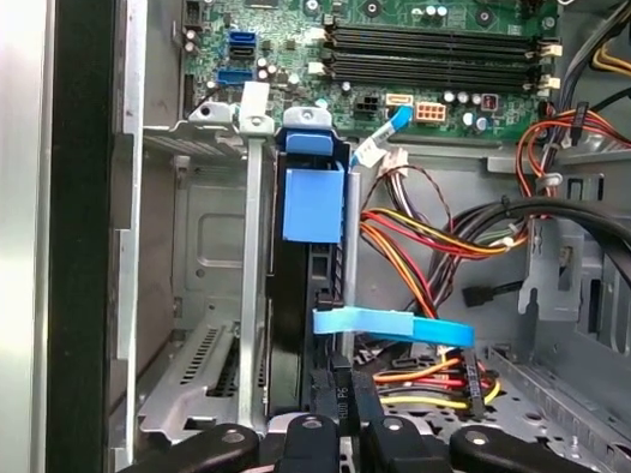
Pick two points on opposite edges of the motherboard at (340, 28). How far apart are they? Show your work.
True span ≈ 24.2 cm
Edges: (184, 28), (556, 28)
Apparent span = 556 - 184 = 372 px
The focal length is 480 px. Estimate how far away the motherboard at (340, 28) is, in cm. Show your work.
Depth = focal length × true span / apparent span = 480 × 24.2 / 372 = 31.2 cm
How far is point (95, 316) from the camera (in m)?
0.15
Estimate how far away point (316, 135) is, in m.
0.17
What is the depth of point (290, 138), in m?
0.16
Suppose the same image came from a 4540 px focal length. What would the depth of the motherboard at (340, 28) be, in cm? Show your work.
Depth = focal length × true span / apparent span = 4540 × 24.2 / 372 = 295.3 cm
